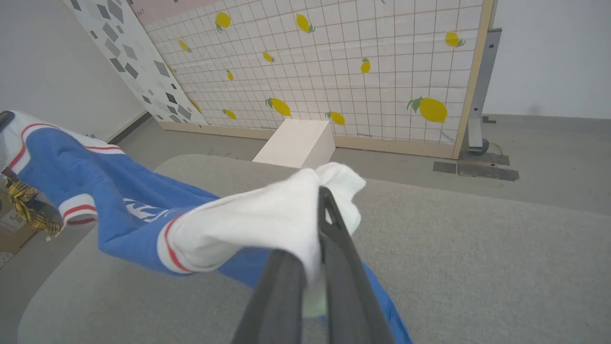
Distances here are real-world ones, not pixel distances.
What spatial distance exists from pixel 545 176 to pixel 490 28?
48.4 cm

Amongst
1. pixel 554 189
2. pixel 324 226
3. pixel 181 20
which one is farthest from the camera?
pixel 181 20

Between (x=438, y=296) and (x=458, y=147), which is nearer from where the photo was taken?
(x=438, y=296)

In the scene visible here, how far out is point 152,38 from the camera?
3.462 feet

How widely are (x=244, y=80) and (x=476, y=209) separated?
95.0 cm

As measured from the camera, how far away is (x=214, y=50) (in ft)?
3.130

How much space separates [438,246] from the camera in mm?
303

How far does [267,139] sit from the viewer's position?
4.135 feet

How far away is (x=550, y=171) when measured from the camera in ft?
2.342

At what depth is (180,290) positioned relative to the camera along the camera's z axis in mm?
347

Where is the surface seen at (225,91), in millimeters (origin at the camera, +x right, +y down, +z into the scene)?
(-380, -370, 1113)

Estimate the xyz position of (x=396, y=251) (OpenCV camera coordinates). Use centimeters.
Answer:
(12.0, 10.7, 31.1)

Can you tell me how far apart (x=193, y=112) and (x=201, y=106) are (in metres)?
0.101

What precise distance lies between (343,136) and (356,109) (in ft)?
0.502

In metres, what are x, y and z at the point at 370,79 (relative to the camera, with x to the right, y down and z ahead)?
(0.211, -0.297, 0.769)

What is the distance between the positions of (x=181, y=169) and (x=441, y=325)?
0.620 m

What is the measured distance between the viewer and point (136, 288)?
1.216 feet

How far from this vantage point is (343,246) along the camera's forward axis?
0.254ft

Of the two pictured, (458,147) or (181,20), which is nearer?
(458,147)

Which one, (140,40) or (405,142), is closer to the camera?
(405,142)

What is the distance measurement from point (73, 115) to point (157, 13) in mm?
1192

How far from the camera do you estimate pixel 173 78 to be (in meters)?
1.200

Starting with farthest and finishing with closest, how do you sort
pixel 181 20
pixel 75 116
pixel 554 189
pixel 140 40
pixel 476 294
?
pixel 75 116 > pixel 140 40 > pixel 181 20 > pixel 554 189 > pixel 476 294
